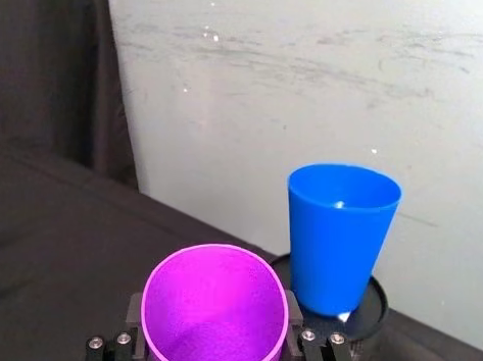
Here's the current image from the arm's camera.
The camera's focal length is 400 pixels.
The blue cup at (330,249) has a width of 5.0 cm.
